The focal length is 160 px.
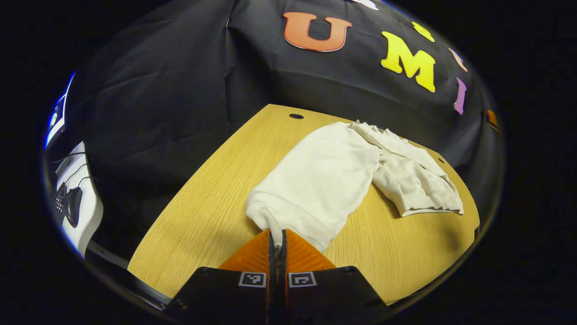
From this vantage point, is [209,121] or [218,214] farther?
[209,121]

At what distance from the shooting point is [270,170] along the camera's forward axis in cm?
25.3

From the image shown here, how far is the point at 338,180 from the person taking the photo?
241 mm

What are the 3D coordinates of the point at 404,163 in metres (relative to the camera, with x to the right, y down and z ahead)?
(0.299, 0.000, 0.311)

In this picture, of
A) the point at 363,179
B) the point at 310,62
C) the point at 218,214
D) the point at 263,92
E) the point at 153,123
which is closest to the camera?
the point at 218,214

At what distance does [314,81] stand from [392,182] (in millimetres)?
557

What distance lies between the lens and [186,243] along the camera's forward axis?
0.12 m

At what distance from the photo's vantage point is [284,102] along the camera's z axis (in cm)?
66.5

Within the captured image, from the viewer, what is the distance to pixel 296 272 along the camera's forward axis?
0.211 feet

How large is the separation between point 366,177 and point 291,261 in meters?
0.22

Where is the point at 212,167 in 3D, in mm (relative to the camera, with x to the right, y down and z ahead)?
(-128, 9, 236)

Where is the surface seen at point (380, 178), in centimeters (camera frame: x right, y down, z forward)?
(17.2, 3.1, 24.9)

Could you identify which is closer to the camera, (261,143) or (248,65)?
(261,143)

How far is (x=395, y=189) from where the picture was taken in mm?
212

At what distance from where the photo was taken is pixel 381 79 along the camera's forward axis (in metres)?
0.49

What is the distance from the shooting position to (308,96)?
0.63 m

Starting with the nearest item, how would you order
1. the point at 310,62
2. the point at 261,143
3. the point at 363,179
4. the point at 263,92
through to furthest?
the point at 363,179 → the point at 261,143 → the point at 310,62 → the point at 263,92

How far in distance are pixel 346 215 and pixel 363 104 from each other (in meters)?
0.61

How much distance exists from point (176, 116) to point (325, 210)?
655mm

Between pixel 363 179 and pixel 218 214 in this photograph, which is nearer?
pixel 218 214

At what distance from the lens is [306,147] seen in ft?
1.02

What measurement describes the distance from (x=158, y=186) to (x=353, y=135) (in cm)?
83.9

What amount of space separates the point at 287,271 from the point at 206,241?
0.354 feet
